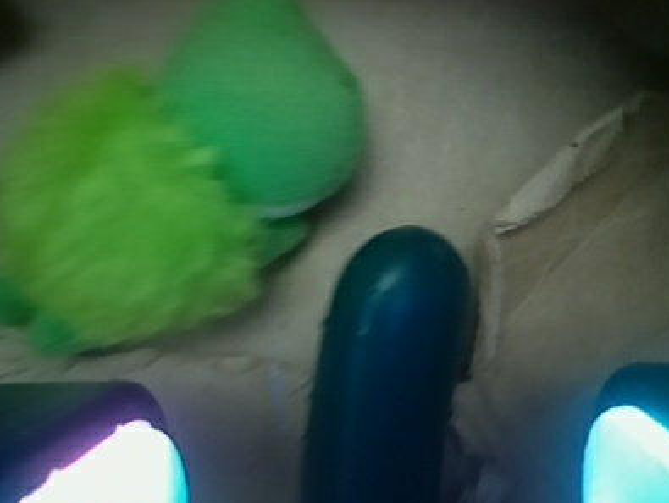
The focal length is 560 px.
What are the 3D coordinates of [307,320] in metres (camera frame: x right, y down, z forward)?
(-0.005, 0.014, 0.112)

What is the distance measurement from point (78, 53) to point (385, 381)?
0.09 metres

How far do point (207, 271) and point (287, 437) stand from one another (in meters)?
0.04

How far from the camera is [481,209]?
110 millimetres

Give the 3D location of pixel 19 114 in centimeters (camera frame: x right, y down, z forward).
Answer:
(-6.2, -2.7, 10.9)

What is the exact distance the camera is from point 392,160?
111mm

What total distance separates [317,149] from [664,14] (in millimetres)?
73

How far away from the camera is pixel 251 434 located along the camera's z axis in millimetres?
112

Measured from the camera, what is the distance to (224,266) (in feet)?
0.28

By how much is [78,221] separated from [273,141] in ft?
0.10

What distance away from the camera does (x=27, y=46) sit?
0.357ft

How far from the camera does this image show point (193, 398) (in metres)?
0.11

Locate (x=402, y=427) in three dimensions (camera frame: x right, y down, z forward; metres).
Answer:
(0.011, 0.028, 0.088)

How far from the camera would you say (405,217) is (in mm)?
111

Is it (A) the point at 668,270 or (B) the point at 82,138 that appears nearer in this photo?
(B) the point at 82,138

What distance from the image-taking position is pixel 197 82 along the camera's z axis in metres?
0.08

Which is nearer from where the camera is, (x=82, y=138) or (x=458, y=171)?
(x=82, y=138)

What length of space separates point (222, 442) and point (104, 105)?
6.7 cm

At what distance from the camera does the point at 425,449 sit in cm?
9.1
